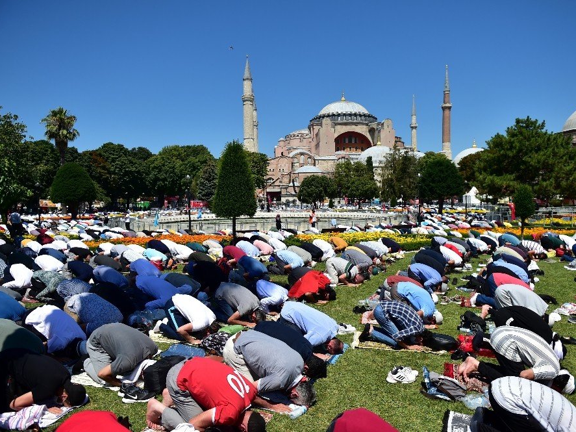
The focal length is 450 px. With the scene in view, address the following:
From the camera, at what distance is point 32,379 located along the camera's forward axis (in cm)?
422

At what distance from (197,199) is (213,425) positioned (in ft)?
190

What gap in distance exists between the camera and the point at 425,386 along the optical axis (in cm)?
477

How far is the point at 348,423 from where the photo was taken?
9.57ft

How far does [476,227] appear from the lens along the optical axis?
20.5 metres

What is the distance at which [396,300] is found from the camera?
22.4ft

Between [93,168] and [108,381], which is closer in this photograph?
[108,381]

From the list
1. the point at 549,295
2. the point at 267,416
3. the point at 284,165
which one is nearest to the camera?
the point at 267,416

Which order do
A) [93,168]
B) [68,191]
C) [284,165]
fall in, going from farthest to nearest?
[284,165] > [93,168] > [68,191]

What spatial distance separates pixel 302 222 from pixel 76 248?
60.8 ft

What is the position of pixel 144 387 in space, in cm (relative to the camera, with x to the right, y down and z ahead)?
(-146, 175, 469)

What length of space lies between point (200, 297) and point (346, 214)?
24467mm

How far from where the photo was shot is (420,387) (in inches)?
190

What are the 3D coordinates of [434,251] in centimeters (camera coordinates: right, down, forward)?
(329, 79, 1015)

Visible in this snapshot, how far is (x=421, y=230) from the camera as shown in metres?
17.2

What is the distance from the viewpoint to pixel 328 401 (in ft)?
15.0

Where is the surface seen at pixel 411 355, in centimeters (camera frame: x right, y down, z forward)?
(156, 175, 570)

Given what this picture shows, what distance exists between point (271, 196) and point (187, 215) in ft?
126

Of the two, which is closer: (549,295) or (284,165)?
(549,295)

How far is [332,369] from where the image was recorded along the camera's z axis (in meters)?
5.34

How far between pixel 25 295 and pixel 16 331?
4.00 metres

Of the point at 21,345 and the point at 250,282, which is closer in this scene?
the point at 21,345

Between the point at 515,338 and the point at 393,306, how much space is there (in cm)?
168
